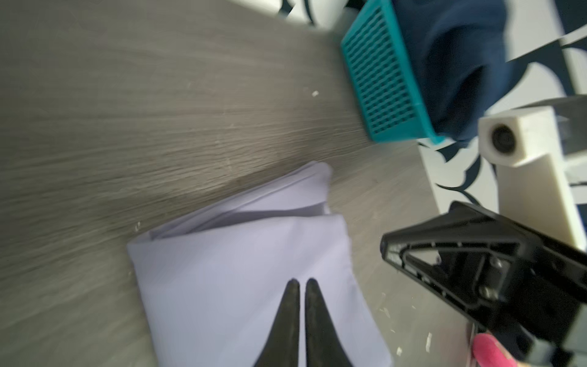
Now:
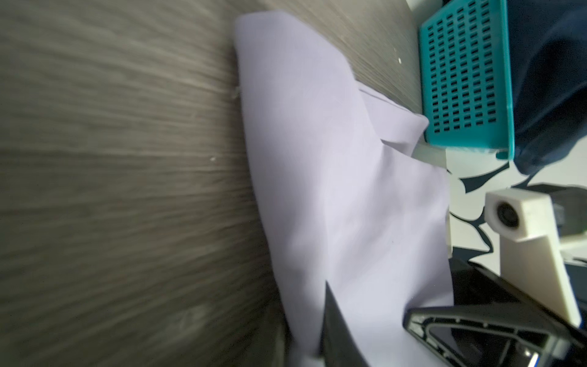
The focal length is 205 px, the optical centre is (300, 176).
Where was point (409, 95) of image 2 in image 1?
[337, 114]
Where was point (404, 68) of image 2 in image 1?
[323, 95]
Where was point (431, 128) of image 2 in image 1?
[371, 130]
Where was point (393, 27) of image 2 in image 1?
[300, 71]
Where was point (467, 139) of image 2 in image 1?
[399, 134]
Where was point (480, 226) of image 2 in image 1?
[465, 190]
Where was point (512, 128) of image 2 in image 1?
[427, 120]
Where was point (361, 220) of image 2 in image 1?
[256, 264]
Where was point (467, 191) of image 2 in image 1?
[446, 160]
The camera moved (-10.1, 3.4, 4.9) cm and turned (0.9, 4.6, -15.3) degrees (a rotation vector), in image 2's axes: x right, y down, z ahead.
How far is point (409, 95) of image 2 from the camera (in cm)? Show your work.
In image 1: (337, 114)
Lens distortion: small, but non-square pixels can throw off triangulation
Depth by eye ≈ 29.3 cm
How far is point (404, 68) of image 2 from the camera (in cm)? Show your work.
In image 1: (323, 95)
Lens distortion: small, but non-square pixels can throw off triangulation
Depth by eye ≈ 28.0 cm
